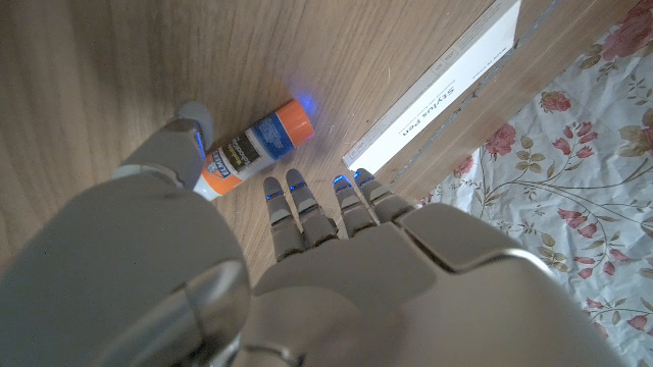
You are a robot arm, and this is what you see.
Query: Answer this for the image: the point at (531, 238) closer to the camera than the point at (474, 205)?
Result: Yes.
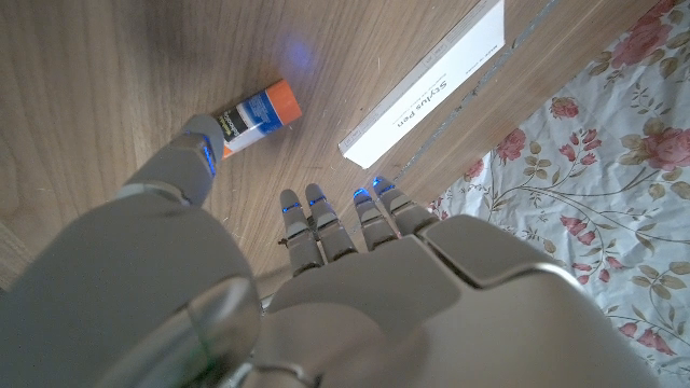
Query: Answer this for the image: the point at (293, 185) closer to the camera than the point at (381, 70)?
Result: No.
